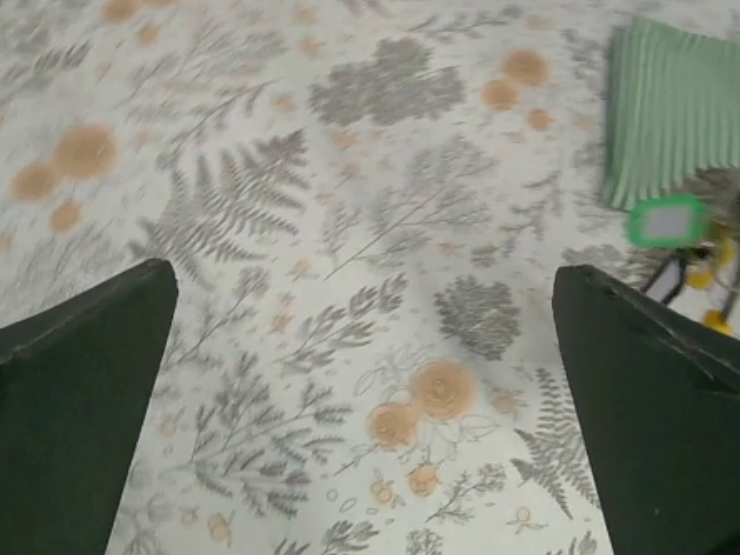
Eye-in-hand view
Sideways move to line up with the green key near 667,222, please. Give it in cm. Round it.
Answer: 12 centimetres to the right.
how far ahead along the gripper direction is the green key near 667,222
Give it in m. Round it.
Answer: Around 0.08 metres.
